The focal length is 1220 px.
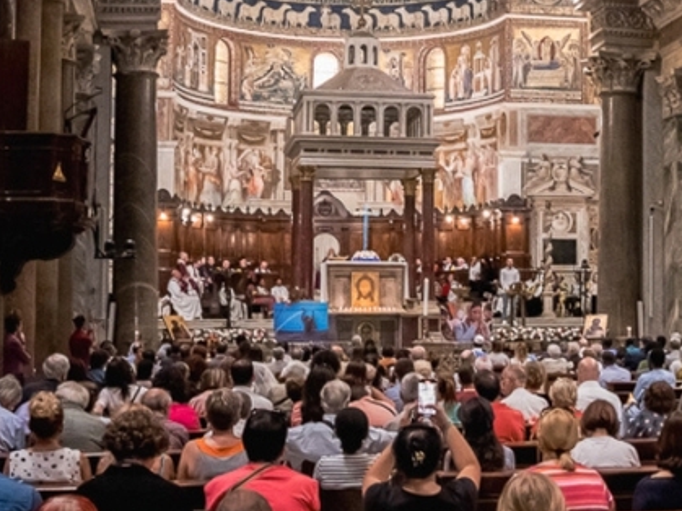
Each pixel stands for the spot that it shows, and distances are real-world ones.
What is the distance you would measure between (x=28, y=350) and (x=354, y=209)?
2527 centimetres

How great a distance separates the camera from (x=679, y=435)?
5179 millimetres

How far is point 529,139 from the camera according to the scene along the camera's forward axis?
37426 mm

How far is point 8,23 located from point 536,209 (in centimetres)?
2598

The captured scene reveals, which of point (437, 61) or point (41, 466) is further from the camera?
point (437, 61)

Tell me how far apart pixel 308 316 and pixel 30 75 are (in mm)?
13169

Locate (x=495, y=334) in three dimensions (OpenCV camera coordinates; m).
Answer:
(3.53, 1.81, 27.87)

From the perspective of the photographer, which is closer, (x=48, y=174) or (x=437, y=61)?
(x=48, y=174)

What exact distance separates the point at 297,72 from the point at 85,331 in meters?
24.3

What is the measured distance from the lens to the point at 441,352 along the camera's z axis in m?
22.4

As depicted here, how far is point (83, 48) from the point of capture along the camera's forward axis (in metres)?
20.6

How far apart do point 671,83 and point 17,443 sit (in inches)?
650

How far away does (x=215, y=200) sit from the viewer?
127 ft

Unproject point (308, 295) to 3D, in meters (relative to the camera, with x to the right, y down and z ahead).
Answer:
(-0.76, 0.98, 31.00)

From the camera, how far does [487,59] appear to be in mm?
37932

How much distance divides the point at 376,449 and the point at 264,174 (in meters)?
32.9

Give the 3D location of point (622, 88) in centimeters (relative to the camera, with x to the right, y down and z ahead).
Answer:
(524, -313, 2237)

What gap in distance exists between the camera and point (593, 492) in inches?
201

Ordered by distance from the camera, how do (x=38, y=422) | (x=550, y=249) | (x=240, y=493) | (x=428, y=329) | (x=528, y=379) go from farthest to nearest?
(x=550, y=249)
(x=428, y=329)
(x=528, y=379)
(x=38, y=422)
(x=240, y=493)

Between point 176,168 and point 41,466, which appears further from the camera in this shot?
point 176,168

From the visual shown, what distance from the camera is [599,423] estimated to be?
6.87m

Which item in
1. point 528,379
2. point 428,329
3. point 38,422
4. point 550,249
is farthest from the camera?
point 550,249

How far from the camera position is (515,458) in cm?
791
